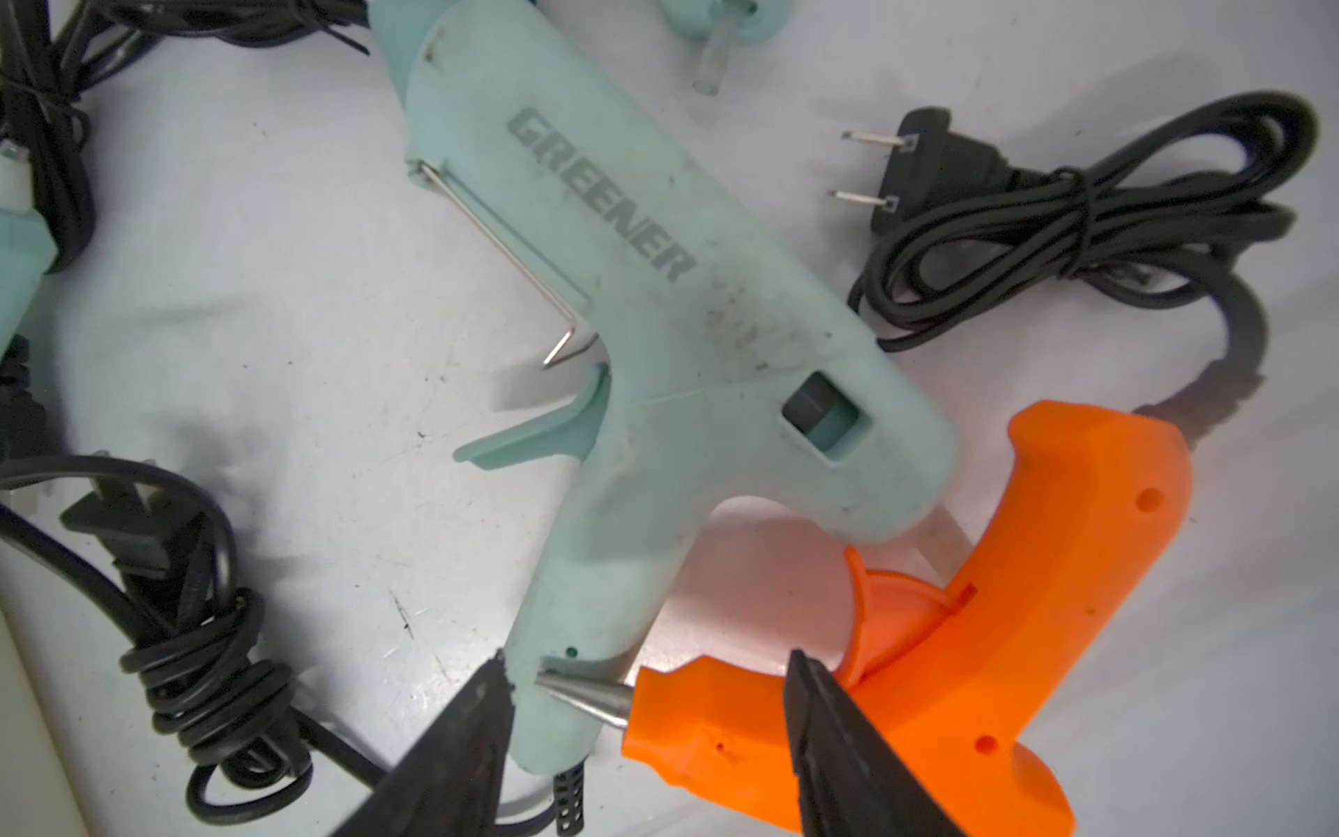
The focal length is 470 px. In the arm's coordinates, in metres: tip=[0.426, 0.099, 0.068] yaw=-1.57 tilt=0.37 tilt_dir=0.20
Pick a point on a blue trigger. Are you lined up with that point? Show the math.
Blue trigger: pixel (565, 431)
Spot straight below the gripper: (663, 623)
Error right in the picture ≈ -0.025 m
Error up in the picture ≈ 0.046 m
Picture right, in the arm's axes = (cos(yaw), sin(yaw)) = (cos(-1.57), sin(-1.57)) = (0.001, -1.000)
Picture up, in the arm's axes = (-sin(yaw), cos(yaw)) = (1.000, 0.001)
Move = error right · picture right + error up · picture up = -0.025 · (0.001, -1.000) + 0.046 · (1.000, 0.001) = (0.046, 0.025) m
Target = tip + move = (0.426, 0.099) + (0.046, 0.025) = (0.472, 0.124) m
Distance to move = √(0.046² + 0.025²) = 0.052 m
Lined up (within 0.02 m)? 0.052 ≥ 0.02, so no
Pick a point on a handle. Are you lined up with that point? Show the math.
Handle: pixel (630, 521)
Spot straight below the gripper: (663, 623)
Error right in the picture ≈ -0.007 m
Error up in the picture ≈ 0.028 m
Picture right, in the arm's axes = (cos(yaw), sin(yaw)) = (cos(-1.57), sin(-1.57)) = (0.001, -1.000)
Picture up, in the arm's axes = (-sin(yaw), cos(yaw)) = (1.000, 0.001)
Move = error right · picture right + error up · picture up = -0.007 · (0.001, -1.000) + 0.028 · (1.000, 0.001) = (0.028, 0.007) m
Target = tip + move = (0.426, 0.099) + (0.028, 0.007) = (0.454, 0.106) m
Distance to move = √(0.028² + 0.007²) = 0.029 m
Lined up (within 0.02 m)? 0.029 ≥ 0.02, so no
